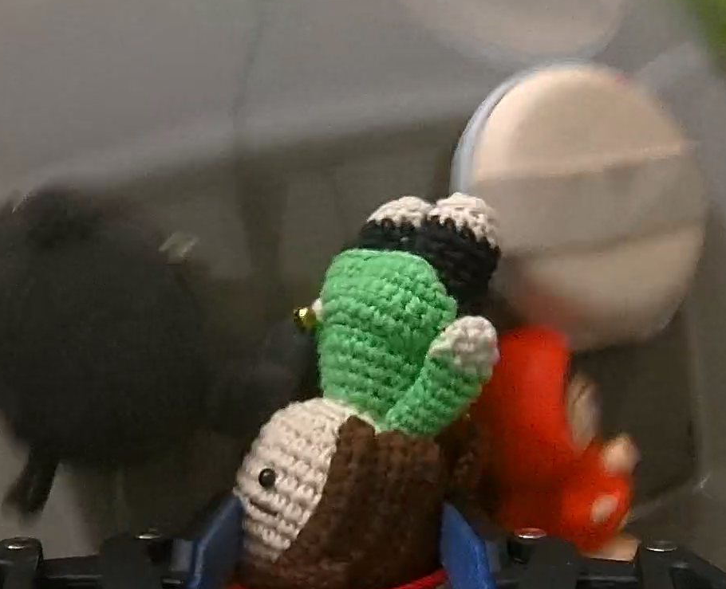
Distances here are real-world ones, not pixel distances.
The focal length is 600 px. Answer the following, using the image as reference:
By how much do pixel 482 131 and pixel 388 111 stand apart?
0.038 m

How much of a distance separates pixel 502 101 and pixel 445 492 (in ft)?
0.415

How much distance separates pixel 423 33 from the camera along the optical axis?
21.2 cm

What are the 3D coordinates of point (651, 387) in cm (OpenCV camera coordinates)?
(12.0, 3.6, 22.6)

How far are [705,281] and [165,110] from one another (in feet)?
0.751

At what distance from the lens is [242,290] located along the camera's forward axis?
0.197 meters

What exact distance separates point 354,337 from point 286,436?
0.091 ft

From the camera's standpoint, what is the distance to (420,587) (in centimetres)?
12.5

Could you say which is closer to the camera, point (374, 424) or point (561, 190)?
point (374, 424)

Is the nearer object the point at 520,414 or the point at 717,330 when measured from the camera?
the point at 520,414

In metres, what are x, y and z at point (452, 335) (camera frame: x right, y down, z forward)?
(0.020, 0.009, 0.132)

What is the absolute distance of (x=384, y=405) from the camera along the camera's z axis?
0.135m

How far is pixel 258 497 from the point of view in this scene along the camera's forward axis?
0.418ft

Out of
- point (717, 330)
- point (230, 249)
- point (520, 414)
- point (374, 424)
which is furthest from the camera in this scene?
point (717, 330)

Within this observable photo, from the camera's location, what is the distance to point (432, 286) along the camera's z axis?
0.455 feet

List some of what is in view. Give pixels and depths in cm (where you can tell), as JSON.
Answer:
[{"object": "smoky translucent bin", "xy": [15, 37], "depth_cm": 18.6}, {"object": "black plush", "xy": [80, 347]}, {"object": "beige round cushion", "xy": [591, 212], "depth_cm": 18.5}, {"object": "red figurine", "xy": [550, 443], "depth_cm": 16.6}]

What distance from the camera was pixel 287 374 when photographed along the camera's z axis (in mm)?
147

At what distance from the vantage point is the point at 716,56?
0.240 metres
